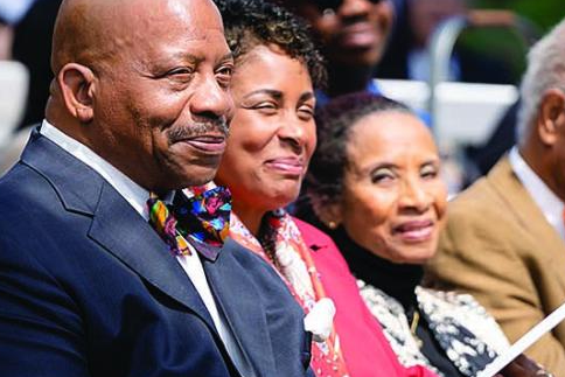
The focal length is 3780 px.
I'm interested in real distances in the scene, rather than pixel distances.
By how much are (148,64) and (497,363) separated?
1.07 m

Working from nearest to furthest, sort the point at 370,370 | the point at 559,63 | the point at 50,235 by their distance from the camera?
the point at 50,235 < the point at 370,370 < the point at 559,63

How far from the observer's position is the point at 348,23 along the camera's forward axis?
13059 millimetres

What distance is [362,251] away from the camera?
35.8ft

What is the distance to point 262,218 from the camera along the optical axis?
10068 mm

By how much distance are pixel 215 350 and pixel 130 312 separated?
25cm

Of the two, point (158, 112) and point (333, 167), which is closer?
point (158, 112)

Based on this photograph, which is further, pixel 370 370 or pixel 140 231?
pixel 370 370

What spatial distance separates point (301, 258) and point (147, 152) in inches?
62.3

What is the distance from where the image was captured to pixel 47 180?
8.21 meters

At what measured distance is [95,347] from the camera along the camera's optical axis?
780 cm

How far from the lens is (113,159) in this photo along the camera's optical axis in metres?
8.43

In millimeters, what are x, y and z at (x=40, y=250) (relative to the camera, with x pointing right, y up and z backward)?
(-502, -128, -7819)

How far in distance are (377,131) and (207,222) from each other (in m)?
2.57

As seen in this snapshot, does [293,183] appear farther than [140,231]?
Yes

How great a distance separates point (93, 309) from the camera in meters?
7.79

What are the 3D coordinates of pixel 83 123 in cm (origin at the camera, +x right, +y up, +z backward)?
(-44, 15, -842)

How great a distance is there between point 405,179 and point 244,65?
970mm

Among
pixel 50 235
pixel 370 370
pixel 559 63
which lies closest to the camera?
pixel 50 235

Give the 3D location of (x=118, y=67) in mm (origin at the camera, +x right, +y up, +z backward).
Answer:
(-362, 268, -8339)

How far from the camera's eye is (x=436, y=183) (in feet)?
35.9

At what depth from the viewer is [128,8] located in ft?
27.5

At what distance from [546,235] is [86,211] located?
3.83 metres
